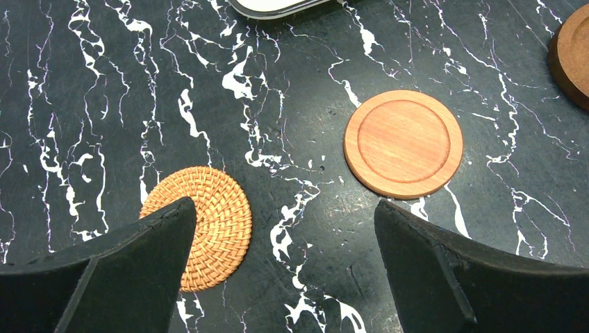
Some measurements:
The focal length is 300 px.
To get to the wicker coaster seen at x=201, y=183 in this view, which way must the ringed coaster seen at x=403, y=133 slide, left or right?
Answer: left
Relative to the photo, should the ringed coaster seen at x=403, y=133 be pushed down or up so it arrives at the wicker coaster seen at x=201, y=183?
Answer: down
Is the ringed coaster seen at x=403, y=133 narrow enough to fit between gripper fingers that open to 0.04 meters?
Answer: No.
